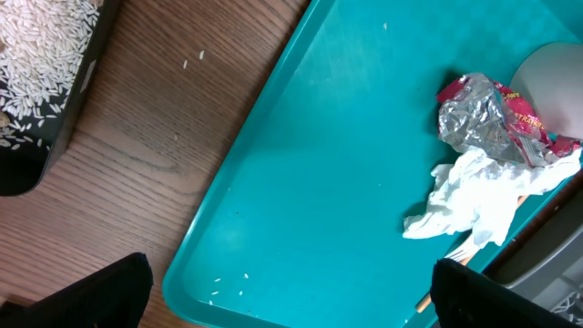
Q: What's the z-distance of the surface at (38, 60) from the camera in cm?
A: 19.4
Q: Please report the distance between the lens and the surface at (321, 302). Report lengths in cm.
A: 32.6
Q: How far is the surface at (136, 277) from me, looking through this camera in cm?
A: 8.7
